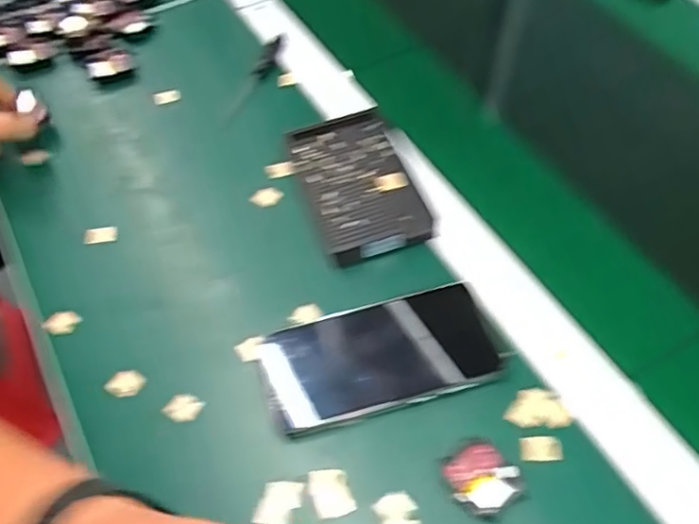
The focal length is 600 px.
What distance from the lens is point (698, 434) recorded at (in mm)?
548

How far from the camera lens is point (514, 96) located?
3.549ft

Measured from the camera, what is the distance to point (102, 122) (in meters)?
0.575

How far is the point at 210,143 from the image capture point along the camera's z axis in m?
0.554

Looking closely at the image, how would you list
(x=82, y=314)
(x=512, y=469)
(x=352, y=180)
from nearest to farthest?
(x=512, y=469), (x=82, y=314), (x=352, y=180)

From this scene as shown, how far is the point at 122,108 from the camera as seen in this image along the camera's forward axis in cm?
58.2

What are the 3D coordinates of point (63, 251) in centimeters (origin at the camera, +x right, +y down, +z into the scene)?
(-23.2, -0.8, 48.2)

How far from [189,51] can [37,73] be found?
0.155m

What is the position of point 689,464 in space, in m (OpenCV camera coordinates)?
(0.226, 0.136, 0.396)

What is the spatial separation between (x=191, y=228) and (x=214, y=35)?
256 mm

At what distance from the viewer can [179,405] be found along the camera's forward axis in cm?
40.8

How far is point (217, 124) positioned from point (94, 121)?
0.121 meters

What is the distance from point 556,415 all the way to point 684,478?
90mm

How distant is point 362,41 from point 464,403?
52.8cm

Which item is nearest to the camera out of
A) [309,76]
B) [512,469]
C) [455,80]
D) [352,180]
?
[512,469]

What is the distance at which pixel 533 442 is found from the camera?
0.391 m

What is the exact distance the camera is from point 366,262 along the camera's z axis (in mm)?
473

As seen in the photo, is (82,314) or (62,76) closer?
(82,314)

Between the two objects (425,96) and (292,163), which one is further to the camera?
(425,96)

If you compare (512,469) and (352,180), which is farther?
(352,180)

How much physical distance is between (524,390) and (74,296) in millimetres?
342

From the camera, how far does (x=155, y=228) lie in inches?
19.59

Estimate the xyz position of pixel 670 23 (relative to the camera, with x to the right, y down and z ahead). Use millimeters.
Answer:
(378, -281, 720)
